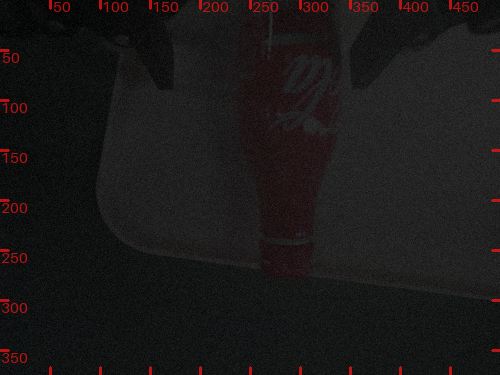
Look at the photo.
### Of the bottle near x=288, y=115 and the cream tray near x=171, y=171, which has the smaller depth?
The bottle

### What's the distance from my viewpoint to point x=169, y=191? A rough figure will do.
18 cm

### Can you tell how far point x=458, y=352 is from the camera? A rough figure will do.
23 cm

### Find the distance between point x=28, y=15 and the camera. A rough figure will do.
8 cm

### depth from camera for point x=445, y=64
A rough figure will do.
20 cm

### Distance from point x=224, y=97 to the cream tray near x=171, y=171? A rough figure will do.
5 cm

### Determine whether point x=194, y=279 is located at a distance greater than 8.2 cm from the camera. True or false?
True

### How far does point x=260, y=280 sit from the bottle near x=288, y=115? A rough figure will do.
11 cm

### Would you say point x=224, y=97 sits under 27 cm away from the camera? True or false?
True

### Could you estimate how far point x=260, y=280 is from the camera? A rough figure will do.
19 cm

